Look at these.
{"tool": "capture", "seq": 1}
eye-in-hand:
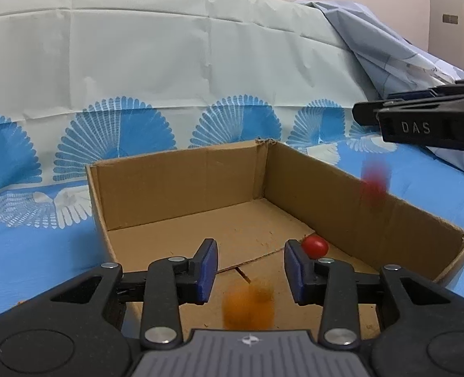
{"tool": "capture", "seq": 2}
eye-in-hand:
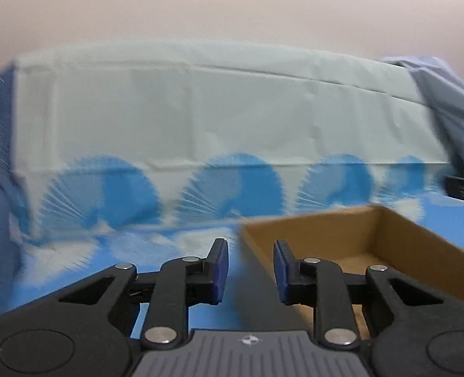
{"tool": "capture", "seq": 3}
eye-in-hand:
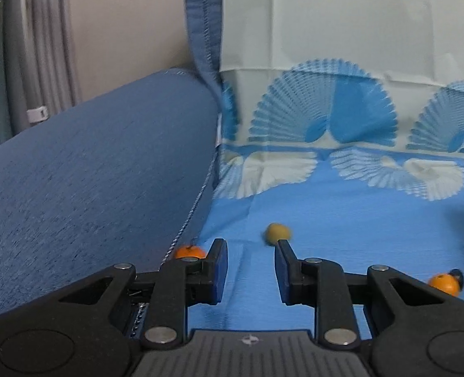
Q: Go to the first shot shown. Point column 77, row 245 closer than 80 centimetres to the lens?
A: Yes
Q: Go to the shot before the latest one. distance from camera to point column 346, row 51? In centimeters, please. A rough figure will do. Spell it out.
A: Ninety-two centimetres
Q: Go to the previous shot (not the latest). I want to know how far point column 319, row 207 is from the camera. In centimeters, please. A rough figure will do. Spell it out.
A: Eighty centimetres
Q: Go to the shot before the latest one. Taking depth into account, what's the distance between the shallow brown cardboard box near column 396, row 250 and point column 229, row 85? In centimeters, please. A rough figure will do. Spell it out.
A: Fifty centimetres
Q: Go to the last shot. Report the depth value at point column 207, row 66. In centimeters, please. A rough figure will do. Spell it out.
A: Fifty-three centimetres
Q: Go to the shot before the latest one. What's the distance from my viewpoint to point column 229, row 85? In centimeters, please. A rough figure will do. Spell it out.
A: Sixty-seven centimetres
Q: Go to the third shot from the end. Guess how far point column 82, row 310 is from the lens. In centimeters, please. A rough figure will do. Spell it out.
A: Seven centimetres
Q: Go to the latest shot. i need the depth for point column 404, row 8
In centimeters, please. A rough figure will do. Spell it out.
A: Forty-three centimetres
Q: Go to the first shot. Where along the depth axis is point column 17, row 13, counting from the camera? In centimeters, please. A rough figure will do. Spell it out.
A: Forty-three centimetres
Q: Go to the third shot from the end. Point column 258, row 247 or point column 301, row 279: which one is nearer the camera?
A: Point column 301, row 279
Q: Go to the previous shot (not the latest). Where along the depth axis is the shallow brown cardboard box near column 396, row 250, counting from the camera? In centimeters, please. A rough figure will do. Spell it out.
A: Forty-eight centimetres
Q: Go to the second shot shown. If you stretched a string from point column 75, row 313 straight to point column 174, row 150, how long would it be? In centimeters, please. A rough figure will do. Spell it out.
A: Sixty centimetres
